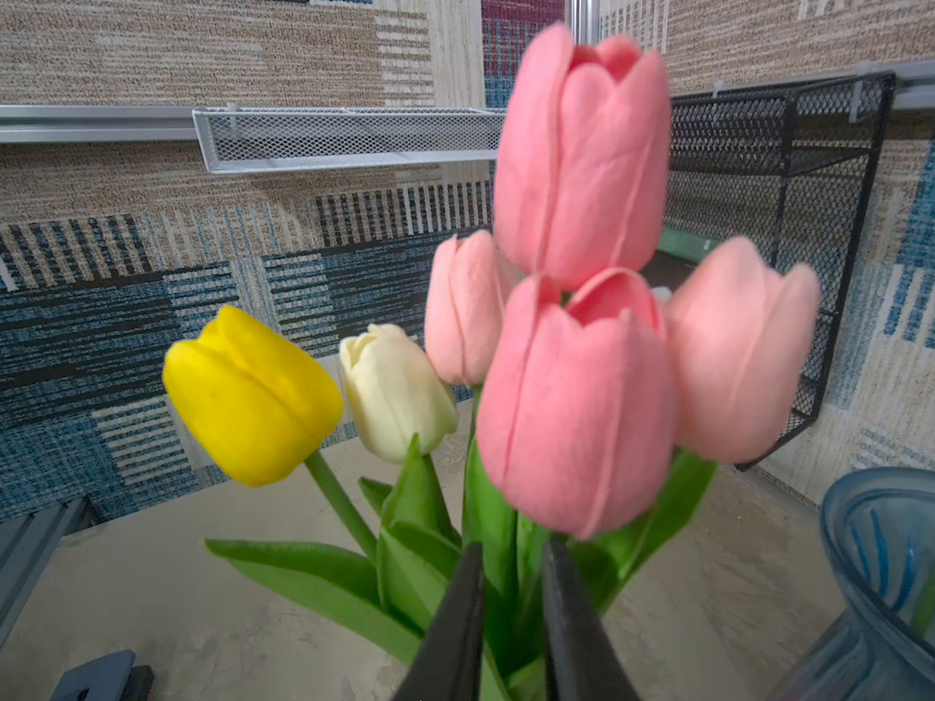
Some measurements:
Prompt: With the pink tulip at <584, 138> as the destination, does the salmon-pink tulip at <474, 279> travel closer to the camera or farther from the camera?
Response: closer

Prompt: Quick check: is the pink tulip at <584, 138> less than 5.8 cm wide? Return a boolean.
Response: true

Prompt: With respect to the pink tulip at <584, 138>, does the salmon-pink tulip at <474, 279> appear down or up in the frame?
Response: down

